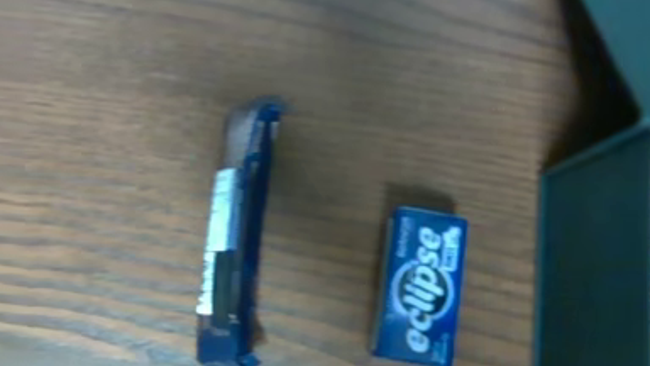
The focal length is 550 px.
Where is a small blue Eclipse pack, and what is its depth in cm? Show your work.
Location: (420, 290)
Opposite edges: (412, 364), (428, 210)
Size in the image = sqrt((428 - 412)^2 + (364 - 210)^2) = 155 px
Actual size: about 7.7 cm
Depth = focal length * actual size / size in the image = 550 * 7.7 / 155 = 27.3 cm
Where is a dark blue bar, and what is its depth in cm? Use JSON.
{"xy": [244, 232], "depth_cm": 27.1}
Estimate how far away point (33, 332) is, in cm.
28.3
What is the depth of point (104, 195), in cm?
29.6
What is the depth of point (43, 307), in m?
0.285
